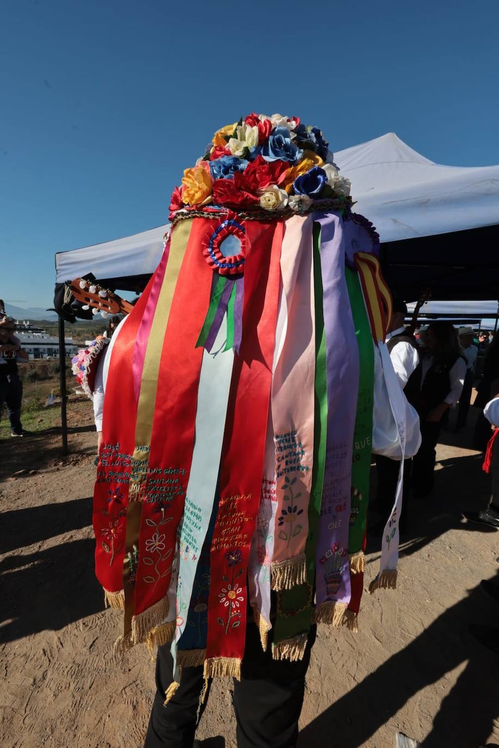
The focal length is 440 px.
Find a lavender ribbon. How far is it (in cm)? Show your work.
Location: (338, 419)
Opposite edges: (334, 601), (338, 212)
Size in pixels = √((338 − 334)² + (601 − 212)²) = 389 px
Actual size ≈ 82.4 cm
Depth = focal length × actual size / size in pixels = 440 × 82.4 / 389 = 93.2 cm
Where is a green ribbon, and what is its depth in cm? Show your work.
Location: (303, 594)
Opposite edges: (294, 636), (318, 226)
Size in pixels = √((318 − 294)² + (636 − 226)²) = 411 px
Actual size ≈ 87.0 cm
Depth = focal length × actual size / size in pixels = 440 × 87.0 / 411 = 93.1 cm
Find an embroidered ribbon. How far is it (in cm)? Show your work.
Location: (242, 452)
Opposite edges: (219, 673), (268, 224)
Size in pixels = √((268 − 219)² + (673 − 224)²) = 452 px
Actual size ≈ 93.6 cm
Depth = focal length × actual size / size in pixels = 440 × 93.6 / 452 = 91.1 cm
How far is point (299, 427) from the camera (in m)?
0.894
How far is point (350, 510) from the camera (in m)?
0.968
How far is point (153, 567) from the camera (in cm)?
91.7
